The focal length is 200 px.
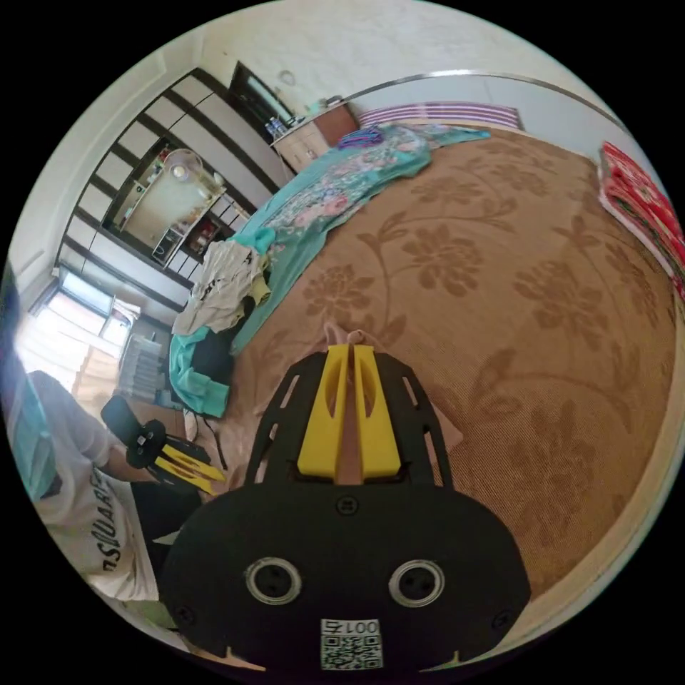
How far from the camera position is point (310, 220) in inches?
29.48

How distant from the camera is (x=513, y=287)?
1.029ft

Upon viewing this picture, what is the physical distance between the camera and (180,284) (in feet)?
10.680

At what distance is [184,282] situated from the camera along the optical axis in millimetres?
3291

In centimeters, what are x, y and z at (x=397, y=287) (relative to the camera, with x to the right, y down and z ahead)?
(12.7, -14.6, 44.8)

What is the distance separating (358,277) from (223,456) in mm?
683

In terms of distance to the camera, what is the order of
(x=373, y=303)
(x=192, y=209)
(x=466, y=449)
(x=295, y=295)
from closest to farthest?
(x=466, y=449), (x=373, y=303), (x=295, y=295), (x=192, y=209)

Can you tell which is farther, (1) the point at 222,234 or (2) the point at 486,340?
(1) the point at 222,234

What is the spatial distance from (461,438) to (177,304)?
515.3 centimetres

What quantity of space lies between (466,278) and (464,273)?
0.048ft

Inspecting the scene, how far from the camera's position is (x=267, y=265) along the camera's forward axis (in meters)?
0.766

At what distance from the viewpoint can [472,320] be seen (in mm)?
341

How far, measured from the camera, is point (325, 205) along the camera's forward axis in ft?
2.470

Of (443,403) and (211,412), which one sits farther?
(211,412)

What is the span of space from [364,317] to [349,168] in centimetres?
101.8

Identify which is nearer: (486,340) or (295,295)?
(486,340)

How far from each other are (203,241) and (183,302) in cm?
140.0

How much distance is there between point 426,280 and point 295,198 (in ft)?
3.582

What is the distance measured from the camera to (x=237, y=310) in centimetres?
71.9

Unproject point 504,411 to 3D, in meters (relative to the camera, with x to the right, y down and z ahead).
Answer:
(0.276, 0.105, 0.270)

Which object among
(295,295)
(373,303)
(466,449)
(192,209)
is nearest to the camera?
(466,449)

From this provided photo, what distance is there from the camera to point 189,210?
2.667m

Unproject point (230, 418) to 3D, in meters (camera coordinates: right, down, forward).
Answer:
(-0.368, 0.223, 0.574)
